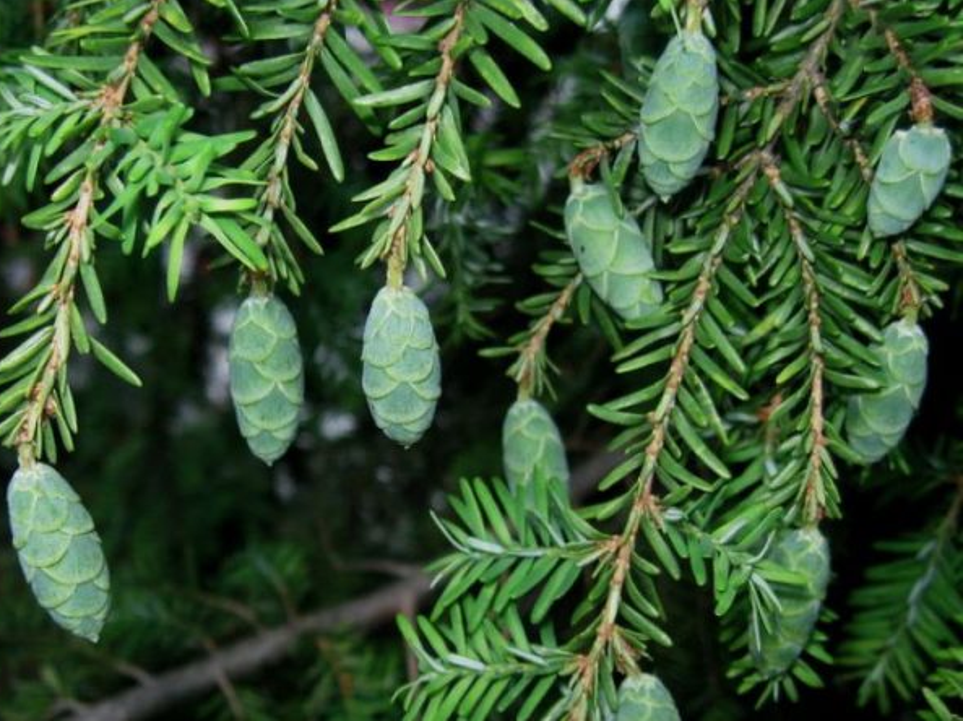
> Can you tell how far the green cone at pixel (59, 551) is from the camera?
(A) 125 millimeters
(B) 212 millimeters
(B) 212 millimeters
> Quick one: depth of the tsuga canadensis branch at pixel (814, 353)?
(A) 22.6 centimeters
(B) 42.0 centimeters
(A) 22.6 centimeters
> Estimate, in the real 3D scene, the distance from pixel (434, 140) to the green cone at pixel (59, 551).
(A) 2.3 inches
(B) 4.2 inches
(A) 2.3 inches
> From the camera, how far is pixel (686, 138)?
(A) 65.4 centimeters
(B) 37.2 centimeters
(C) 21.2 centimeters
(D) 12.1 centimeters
(C) 21.2 centimeters
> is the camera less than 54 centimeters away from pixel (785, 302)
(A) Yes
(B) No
(A) Yes
